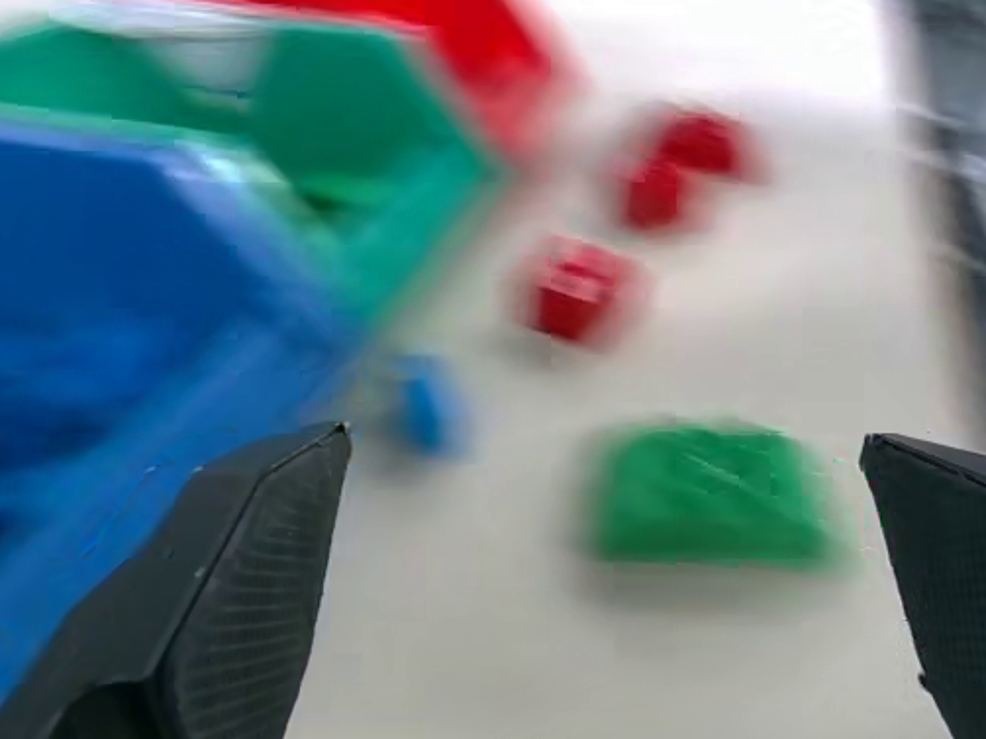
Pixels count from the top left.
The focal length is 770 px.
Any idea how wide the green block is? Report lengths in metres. 0.037
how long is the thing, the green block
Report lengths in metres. 0.061
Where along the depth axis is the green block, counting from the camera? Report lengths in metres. 0.190
